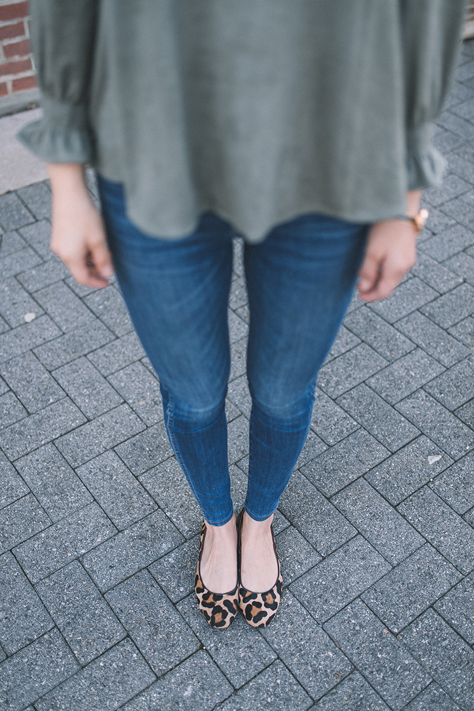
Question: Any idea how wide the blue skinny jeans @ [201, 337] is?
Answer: 0.30 m.

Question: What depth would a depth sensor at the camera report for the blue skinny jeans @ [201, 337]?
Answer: 1.40 m.

